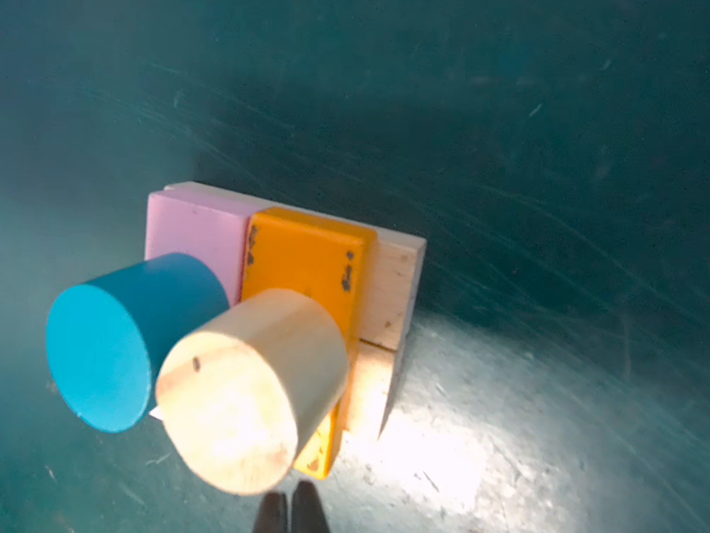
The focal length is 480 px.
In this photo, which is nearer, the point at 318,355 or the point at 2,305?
the point at 318,355

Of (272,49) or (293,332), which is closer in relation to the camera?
(293,332)

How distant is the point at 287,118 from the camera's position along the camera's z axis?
0.130m

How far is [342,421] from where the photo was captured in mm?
125

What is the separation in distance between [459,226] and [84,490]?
0.183 meters

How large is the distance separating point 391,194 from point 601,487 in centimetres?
8.3

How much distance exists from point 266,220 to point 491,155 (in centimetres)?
5.5

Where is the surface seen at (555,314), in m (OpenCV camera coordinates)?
(0.046, 0.010, 0.123)

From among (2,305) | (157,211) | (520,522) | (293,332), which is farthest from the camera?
(2,305)

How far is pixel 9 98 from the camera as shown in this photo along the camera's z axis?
0.522ft

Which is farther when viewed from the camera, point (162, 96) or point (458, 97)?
point (162, 96)

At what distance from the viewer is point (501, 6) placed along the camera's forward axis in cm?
11.1

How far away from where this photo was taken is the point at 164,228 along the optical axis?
11.6 centimetres

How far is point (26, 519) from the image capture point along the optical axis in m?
0.208

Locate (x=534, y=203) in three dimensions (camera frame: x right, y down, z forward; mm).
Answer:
(40, -14, 119)

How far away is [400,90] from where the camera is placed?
0.121 m

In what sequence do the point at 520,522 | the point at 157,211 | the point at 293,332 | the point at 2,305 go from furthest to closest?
the point at 2,305 > the point at 520,522 > the point at 157,211 > the point at 293,332

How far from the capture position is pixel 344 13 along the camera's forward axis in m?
0.120

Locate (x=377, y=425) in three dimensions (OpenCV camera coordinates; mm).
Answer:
(5, 38, 127)

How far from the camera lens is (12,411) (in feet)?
0.643

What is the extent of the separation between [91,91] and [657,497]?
19.0 cm

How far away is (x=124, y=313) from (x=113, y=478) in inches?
5.18

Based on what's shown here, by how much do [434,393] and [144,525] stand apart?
131mm
